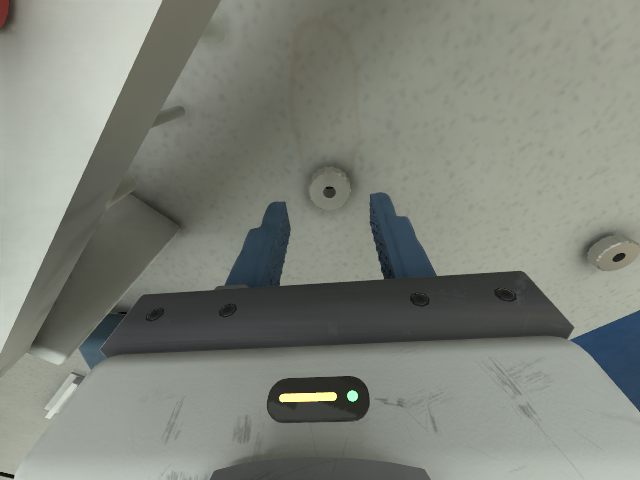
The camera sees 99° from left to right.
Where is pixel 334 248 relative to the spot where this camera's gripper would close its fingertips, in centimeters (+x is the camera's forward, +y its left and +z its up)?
(7.1, -0.7, -2.4)

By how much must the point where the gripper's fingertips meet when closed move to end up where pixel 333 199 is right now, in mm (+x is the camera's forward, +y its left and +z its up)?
(29, -4, 12)

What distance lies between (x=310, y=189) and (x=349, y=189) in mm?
27

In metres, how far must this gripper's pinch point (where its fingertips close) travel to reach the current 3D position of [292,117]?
0.069

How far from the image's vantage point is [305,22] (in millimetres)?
151

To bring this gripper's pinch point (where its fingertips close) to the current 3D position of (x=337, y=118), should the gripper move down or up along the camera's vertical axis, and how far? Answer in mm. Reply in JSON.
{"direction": "up", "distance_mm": 62}

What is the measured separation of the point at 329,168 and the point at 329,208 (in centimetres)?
2.8

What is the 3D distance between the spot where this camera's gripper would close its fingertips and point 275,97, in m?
0.080

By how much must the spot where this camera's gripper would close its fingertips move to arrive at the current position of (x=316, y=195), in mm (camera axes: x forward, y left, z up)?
(28, 8, 14)

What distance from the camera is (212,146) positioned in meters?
0.190

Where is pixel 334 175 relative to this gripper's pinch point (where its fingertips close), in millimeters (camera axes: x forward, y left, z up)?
(19, -4, 26)

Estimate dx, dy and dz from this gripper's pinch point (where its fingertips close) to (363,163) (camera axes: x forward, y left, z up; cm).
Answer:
(3.1, -2.6, 3.7)

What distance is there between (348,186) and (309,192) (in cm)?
2.7

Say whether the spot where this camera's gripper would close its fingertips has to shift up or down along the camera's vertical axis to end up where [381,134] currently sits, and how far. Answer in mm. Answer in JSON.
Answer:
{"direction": "up", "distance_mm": 54}

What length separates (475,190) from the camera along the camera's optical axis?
0.203m

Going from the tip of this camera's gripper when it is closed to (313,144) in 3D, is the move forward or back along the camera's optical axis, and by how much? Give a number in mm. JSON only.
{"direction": "forward", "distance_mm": 24}

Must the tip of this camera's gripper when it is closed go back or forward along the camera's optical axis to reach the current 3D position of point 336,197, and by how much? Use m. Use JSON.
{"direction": "forward", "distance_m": 0.028}

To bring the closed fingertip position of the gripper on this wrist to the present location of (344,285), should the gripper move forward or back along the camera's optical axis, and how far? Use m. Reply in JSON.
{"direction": "back", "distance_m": 0.086}

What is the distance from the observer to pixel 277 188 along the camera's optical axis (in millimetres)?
206

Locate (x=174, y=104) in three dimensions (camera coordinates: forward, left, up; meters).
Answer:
(0.176, 0.093, 0.087)
